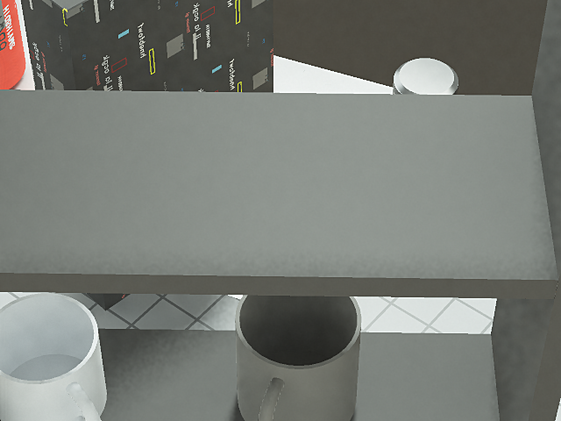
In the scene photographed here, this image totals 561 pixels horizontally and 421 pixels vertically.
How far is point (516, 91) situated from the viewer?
176.1 cm

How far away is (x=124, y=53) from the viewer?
105.4 centimetres

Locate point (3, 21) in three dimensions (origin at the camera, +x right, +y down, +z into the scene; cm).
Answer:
(-25.0, -17.0, 133.9)

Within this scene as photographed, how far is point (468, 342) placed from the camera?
3.860 ft

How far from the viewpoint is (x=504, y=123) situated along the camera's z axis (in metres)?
0.976

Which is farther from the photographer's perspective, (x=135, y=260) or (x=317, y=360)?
(x=317, y=360)

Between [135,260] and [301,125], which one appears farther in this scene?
[301,125]

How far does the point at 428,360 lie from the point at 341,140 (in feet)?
0.881

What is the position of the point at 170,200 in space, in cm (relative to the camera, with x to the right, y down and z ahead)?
(-6.9, -0.6, 92.8)

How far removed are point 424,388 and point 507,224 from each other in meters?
0.266

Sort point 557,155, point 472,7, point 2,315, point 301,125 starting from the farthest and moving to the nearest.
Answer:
point 472,7, point 2,315, point 301,125, point 557,155

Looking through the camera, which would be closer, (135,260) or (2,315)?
(135,260)

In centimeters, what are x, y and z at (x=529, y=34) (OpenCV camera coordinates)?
(28.4, -20.0, 169.2)

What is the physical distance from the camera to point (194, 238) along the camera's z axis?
90.7cm

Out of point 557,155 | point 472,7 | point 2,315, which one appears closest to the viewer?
point 557,155

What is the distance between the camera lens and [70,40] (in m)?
1.007

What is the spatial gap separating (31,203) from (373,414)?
343 mm

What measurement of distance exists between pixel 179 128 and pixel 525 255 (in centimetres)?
24.1

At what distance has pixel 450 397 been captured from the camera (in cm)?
114.0

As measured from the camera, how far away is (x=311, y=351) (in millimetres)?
1165

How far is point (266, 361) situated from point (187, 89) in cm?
22.5

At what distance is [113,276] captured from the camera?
0.889 metres

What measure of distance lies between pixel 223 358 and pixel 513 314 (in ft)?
0.780
